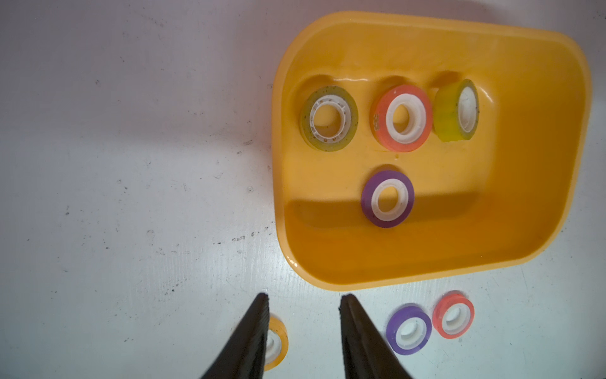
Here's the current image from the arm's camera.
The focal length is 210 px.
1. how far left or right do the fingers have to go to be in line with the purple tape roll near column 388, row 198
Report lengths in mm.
85mm to the right.
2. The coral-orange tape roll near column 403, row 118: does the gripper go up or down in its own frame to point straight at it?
Up.
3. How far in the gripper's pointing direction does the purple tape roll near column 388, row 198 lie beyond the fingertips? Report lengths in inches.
4.8in.
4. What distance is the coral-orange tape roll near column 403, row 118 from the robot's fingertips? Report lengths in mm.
177mm.
